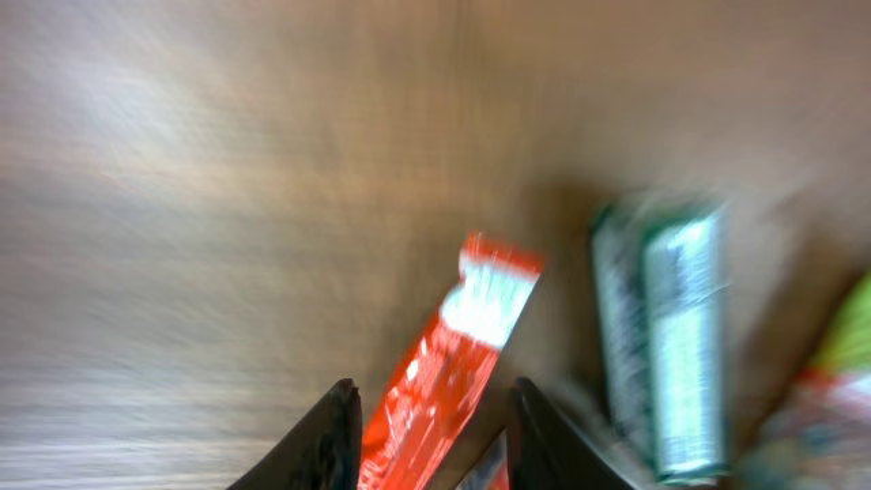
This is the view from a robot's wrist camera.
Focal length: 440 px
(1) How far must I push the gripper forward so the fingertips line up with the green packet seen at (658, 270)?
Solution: 1.9 inches
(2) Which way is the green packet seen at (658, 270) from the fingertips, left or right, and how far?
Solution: right by 2.7 inches
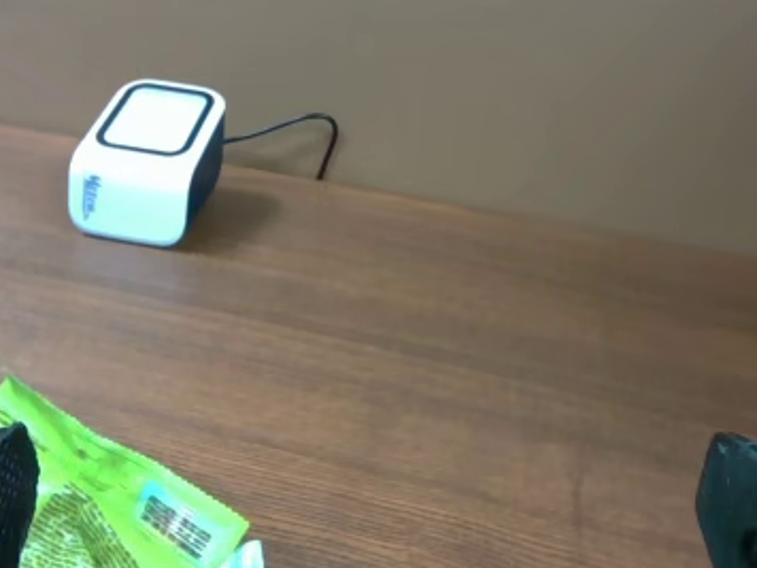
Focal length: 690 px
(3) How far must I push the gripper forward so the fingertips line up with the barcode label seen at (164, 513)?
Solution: 4.7 inches
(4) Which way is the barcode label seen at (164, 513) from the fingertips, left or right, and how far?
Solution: left by 3.1 inches
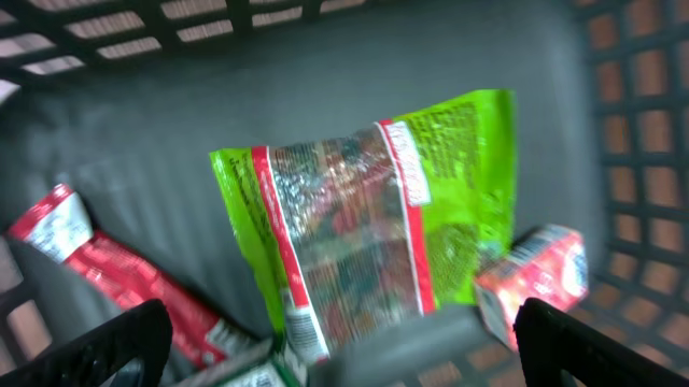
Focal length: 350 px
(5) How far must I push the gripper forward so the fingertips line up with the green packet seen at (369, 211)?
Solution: 3.9 inches
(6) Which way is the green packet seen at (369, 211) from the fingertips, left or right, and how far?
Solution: right by 0.5 inches
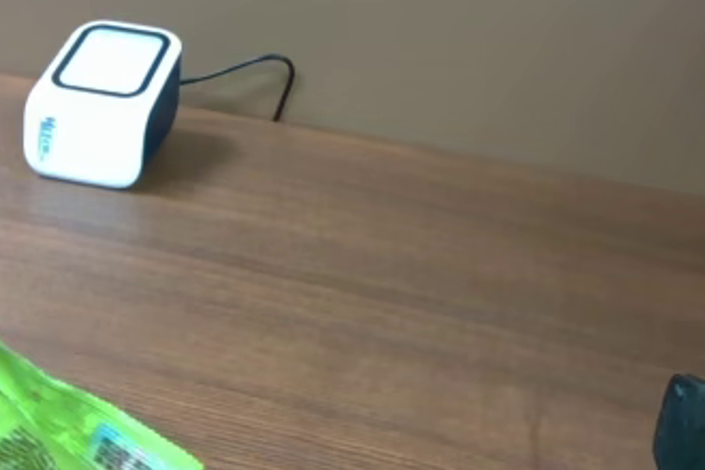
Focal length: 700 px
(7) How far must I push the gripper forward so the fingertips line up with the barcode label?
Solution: 4.7 inches
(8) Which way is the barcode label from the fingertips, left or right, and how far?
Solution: left by 3.1 inches
